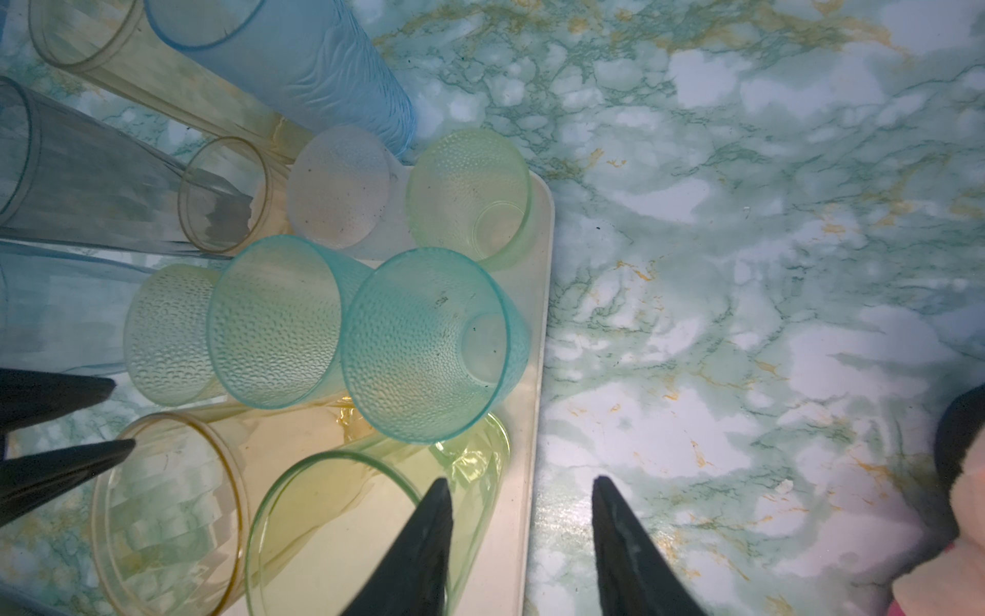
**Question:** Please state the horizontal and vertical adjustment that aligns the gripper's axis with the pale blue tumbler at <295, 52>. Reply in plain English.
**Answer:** To center the pale blue tumbler at <295, 52> on the tool axis, the gripper moves 4.4 inches to the left and 4.5 inches up.

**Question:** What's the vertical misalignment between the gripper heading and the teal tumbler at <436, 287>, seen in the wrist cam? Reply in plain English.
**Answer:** About 0.9 inches up.

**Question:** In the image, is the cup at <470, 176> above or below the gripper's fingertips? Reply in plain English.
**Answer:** In the image, the cup at <470, 176> is above the gripper's fingertips.

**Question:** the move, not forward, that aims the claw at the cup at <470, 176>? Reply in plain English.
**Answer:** Roughly 1.0 inches to the left and 2.3 inches up.

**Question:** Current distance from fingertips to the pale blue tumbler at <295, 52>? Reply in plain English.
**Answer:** approx 8.6 inches

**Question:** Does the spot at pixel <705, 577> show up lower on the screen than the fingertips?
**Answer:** Yes.

